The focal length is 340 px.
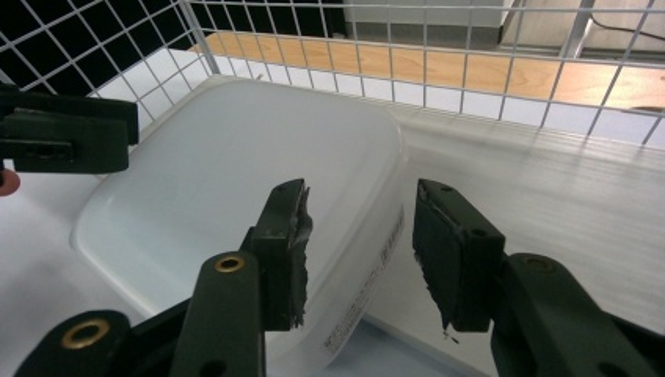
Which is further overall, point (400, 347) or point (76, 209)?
point (76, 209)

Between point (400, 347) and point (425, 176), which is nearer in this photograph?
point (400, 347)

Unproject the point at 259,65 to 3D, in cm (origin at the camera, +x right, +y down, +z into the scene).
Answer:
(-7.9, -13.5, 37.3)

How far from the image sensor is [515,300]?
0.183 feet

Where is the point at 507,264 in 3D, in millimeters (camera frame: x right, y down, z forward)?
(31, 14, 60)

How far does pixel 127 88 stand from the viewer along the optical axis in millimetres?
394

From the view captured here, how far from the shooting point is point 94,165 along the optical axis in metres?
0.146

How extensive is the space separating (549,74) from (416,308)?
259mm

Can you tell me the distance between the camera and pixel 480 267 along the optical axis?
0.063 metres

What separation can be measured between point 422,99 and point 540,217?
0.450 ft

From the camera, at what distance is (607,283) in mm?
146

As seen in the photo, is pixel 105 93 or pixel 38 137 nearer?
pixel 38 137

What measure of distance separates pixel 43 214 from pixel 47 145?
0.192m

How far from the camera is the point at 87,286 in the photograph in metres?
0.220

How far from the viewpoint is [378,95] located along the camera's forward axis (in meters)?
0.294

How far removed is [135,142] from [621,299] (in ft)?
0.808

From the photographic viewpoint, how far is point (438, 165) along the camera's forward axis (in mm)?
207

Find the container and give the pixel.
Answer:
(237, 165)
